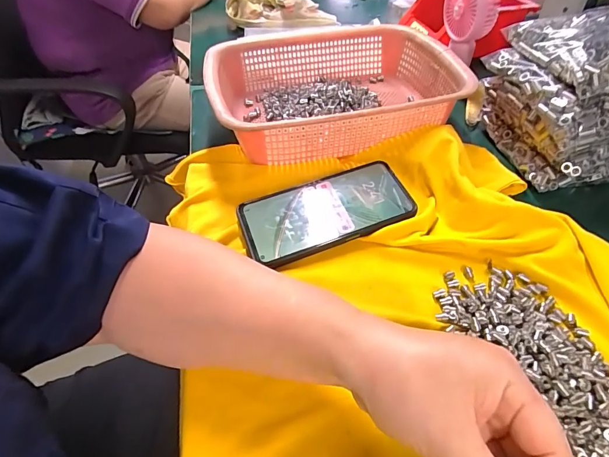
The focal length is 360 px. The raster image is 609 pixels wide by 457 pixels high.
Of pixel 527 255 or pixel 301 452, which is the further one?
pixel 527 255

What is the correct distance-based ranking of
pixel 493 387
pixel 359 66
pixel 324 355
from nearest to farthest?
pixel 493 387 → pixel 324 355 → pixel 359 66

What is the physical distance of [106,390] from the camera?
0.42 metres

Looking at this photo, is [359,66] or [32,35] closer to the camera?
[359,66]

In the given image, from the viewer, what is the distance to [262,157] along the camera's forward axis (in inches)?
15.46

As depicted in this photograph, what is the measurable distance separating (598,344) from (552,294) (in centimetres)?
4.6

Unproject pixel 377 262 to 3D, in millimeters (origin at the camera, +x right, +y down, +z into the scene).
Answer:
(67, 30, 328)

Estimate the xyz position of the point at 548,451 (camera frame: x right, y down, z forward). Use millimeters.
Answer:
(101, 92, 148)

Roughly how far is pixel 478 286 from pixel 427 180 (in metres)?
0.12

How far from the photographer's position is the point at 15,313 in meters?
0.20

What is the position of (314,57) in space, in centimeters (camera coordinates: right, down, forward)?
(1.5, -24.5, 51.1)

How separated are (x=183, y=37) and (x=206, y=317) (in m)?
1.21

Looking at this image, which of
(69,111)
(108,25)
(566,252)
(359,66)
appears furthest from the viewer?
(69,111)

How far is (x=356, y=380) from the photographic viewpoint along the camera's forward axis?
184mm

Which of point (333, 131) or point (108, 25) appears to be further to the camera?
point (108, 25)

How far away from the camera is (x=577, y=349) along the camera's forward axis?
260mm

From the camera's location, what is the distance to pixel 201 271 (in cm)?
23.8

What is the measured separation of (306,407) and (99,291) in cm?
15.3

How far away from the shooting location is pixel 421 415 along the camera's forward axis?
0.17 meters

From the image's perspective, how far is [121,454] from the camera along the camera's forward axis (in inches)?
15.21

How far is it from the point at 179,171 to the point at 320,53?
0.26 metres

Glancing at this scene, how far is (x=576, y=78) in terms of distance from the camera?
0.30 m

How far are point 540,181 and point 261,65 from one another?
1.238ft
